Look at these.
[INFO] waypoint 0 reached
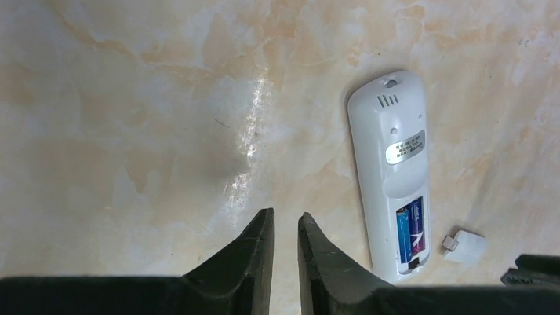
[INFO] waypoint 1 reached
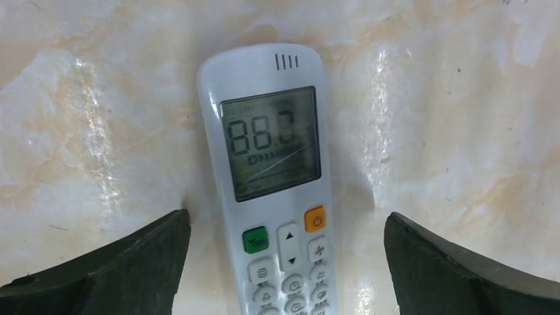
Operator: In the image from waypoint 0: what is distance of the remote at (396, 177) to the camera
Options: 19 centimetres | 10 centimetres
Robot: 19 centimetres
